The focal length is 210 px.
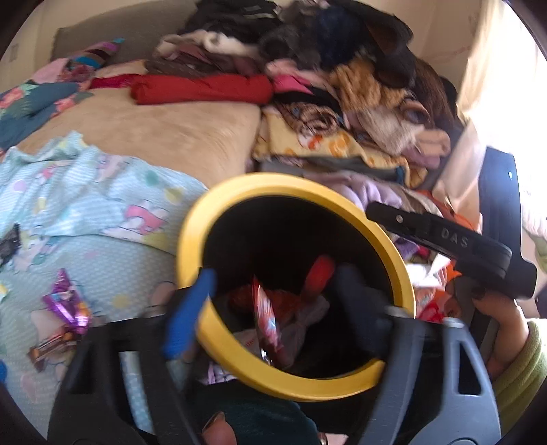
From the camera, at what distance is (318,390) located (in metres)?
0.107

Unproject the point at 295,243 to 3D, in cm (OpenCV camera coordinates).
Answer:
(3.4, 4.0, 32.1)

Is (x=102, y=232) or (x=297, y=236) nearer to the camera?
(x=102, y=232)

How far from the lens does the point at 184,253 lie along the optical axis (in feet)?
0.501

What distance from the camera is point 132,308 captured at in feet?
0.480

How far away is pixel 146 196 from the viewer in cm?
23.1

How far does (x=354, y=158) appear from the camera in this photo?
0.762m

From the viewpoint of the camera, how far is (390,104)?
1.955 feet

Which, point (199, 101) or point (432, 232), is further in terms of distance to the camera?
point (199, 101)

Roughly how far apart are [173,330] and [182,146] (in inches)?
14.79

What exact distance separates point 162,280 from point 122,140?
0.355 m

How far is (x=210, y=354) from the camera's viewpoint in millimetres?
113

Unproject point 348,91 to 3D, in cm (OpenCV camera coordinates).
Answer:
(25.9, -43.4, 60.0)

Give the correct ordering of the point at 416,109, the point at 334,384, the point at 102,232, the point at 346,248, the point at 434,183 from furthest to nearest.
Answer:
1. the point at 434,183
2. the point at 416,109
3. the point at 346,248
4. the point at 102,232
5. the point at 334,384

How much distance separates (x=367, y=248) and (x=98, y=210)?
0.360 meters

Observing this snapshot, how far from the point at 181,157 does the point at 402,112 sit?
0.737 m

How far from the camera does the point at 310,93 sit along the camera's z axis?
0.680 meters
